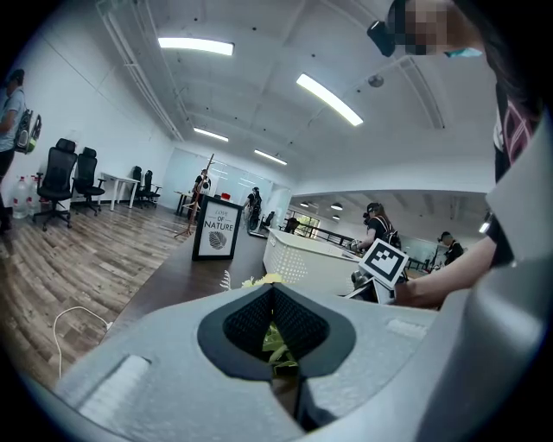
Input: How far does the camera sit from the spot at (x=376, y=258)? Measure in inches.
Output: The camera is 7.0 inches from the spot at (x=376, y=258).
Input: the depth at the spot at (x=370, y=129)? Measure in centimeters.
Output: It's 233.6 centimeters away.
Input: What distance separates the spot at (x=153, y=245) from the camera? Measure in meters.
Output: 1.587 meters from the camera.
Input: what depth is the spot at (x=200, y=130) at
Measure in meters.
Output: That's 3.566 meters.
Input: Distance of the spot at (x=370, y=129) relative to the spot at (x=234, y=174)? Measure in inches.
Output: I'd say 181.5 inches.
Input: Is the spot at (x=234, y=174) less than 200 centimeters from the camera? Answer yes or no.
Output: No
